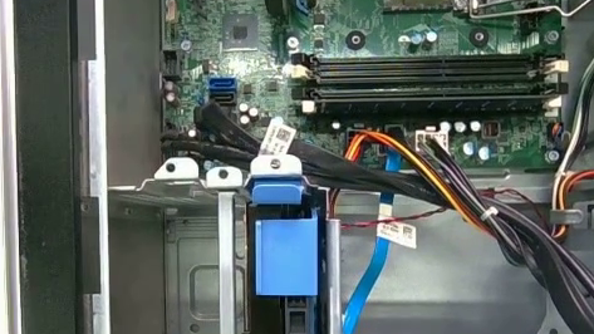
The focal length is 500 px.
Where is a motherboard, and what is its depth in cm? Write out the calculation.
Position in the image: (337, 34)
Opposite edges: (163, 51), (561, 51)
Size in the image = 561 − 163 = 398 px
Physical size ≈ 24.3 cm
Distance = focal length × physical size / size in the image = 500 × 24.3 / 398 = 30.5 cm
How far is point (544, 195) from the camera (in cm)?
30.8
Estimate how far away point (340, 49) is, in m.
0.31
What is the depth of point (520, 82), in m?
0.29
